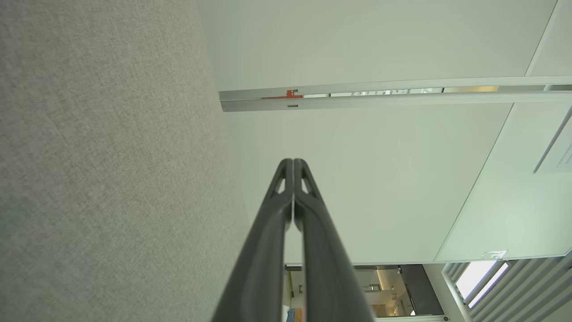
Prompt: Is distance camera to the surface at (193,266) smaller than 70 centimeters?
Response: Yes.

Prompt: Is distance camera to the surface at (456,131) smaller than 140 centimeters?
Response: Yes.

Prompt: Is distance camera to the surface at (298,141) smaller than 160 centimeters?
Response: Yes.

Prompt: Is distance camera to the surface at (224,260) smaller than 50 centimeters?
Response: Yes.

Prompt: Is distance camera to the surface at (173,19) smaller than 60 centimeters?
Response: Yes.

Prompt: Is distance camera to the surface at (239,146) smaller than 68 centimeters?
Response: No.

